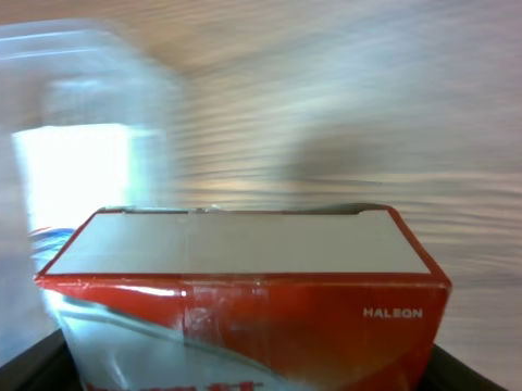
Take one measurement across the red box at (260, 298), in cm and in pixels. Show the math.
Real span ~ 6.5 cm
Opposite edges: (50, 300), (447, 297)
Span in the image = sqrt((447 - 50)**2 + (300 - 297)**2) = 397 px
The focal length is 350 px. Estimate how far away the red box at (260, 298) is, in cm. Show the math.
Depth = focal length * real span / span in the image = 350 * 6.5 / 397 = 5.7 cm
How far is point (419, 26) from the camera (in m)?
0.241
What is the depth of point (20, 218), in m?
0.374
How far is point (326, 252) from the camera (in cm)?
6.2
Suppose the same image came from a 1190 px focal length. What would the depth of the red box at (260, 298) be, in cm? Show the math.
Depth = focal length * real span / span in the image = 1190 * 6.5 / 397 = 19.5 cm
